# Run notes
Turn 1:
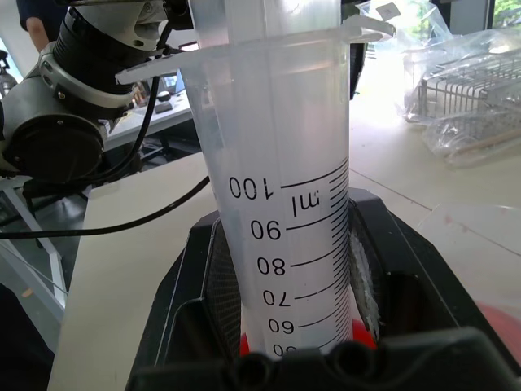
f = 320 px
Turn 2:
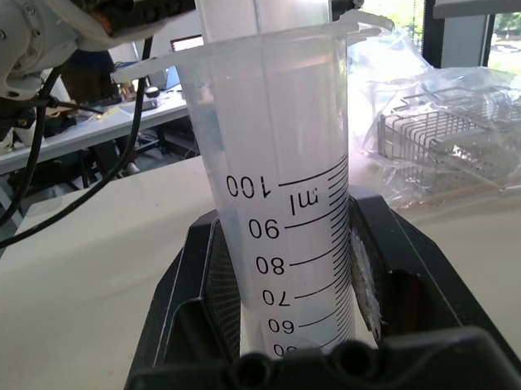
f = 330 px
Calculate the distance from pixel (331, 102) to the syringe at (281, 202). Approx. 2.2 cm
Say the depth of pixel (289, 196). Approx. 6.6 cm
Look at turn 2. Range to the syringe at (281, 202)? Approx. 6.7 cm
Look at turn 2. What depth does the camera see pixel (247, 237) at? Approx. 7.2 cm
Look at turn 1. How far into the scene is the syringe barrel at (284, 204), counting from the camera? Approx. 6.6 cm
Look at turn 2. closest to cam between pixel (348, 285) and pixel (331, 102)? Pixel (331, 102)
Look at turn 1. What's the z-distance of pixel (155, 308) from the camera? Approx. 6.1 cm
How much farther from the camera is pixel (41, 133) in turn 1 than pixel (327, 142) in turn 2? 14.7 cm
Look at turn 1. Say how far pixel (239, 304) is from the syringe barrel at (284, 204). Approx. 3.3 cm
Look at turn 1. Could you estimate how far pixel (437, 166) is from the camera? Approx. 39.4 cm
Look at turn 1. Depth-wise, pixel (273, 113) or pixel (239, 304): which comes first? Pixel (273, 113)
